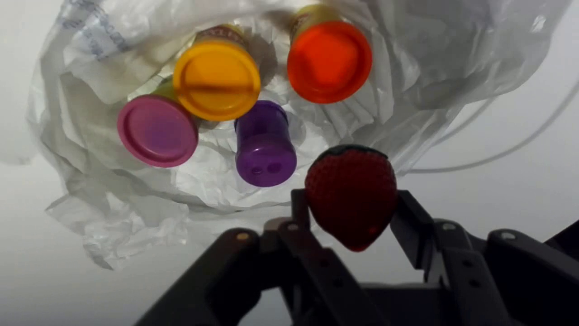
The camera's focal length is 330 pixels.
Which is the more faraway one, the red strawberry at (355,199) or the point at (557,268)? red strawberry at (355,199)
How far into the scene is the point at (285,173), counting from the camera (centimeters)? 24
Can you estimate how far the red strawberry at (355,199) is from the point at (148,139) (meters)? 0.14
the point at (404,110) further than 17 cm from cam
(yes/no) Yes.
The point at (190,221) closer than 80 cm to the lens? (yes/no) Yes.
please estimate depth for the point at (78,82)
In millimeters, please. 193
